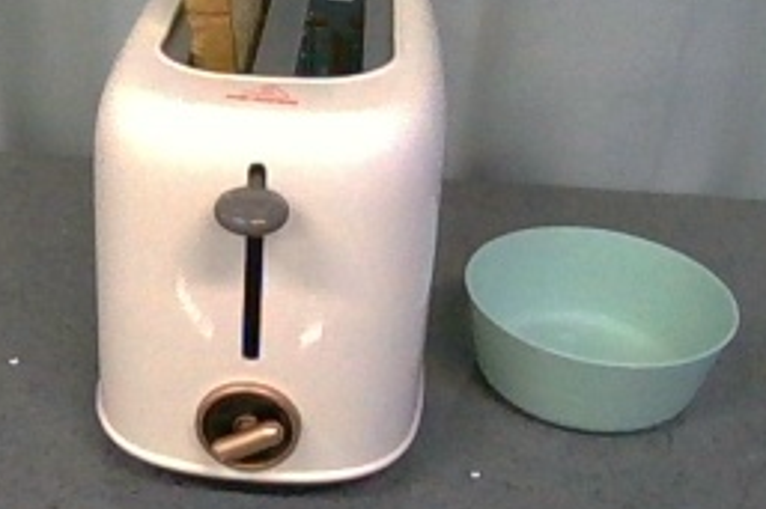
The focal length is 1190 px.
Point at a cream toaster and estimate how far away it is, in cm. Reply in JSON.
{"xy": [269, 191], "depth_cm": 38.3}
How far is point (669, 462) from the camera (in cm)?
50.1
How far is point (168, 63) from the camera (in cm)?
43.1
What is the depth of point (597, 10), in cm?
67.4
